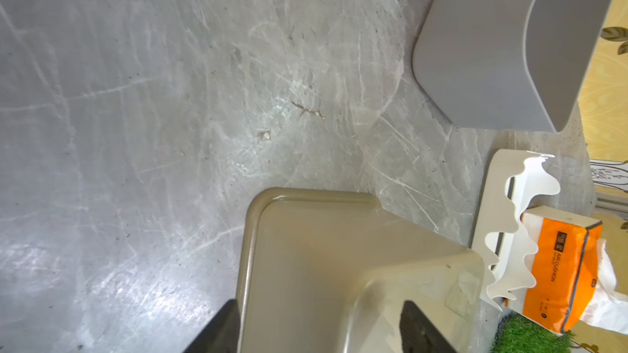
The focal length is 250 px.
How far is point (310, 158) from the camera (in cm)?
18.8
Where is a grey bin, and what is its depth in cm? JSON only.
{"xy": [507, 43], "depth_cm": 16.0}
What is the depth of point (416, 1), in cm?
21.9
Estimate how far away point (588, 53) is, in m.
0.221
